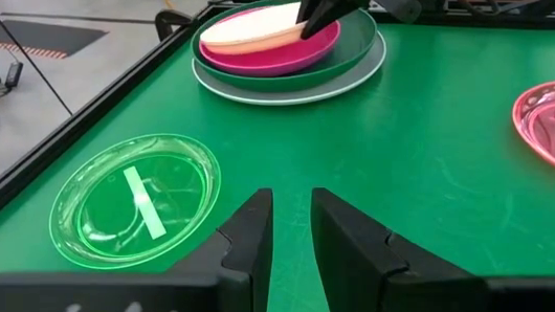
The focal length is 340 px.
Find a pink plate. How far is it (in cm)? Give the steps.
Position in the image: (270, 63)
Edges: (211, 63), (333, 44)
Size in pixels = √((333 − 211)² + (63 − 44)²) = 123 px
True size ≈ 15.4 cm
Depth = focal length × true size / size in pixels = 340 × 15.4 / 123 = 42.6 cm
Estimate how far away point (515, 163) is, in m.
0.29
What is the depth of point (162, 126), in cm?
40.1
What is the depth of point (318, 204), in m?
0.10
